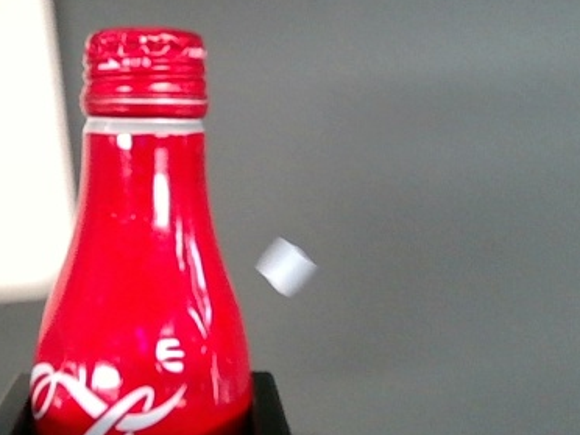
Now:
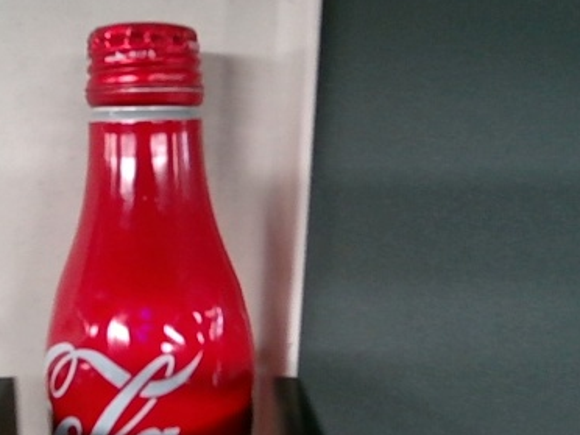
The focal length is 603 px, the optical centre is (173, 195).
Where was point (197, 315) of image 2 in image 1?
moved
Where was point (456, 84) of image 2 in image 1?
out of view
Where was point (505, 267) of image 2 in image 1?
hidden
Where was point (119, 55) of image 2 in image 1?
moved
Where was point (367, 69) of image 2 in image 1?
out of view
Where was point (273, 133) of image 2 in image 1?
out of view
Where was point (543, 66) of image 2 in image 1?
out of view
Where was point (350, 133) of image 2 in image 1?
out of view
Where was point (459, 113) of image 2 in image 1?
out of view
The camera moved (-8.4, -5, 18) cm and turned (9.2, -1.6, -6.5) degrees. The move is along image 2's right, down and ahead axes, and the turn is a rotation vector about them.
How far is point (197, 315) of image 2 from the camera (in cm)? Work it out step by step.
In image 1: it moved, so can't triangulate
Depth by eye ≈ 13.7 cm
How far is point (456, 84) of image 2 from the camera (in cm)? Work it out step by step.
In image 1: out of view, so can't triangulate
Depth by eye ≈ 18.3 cm
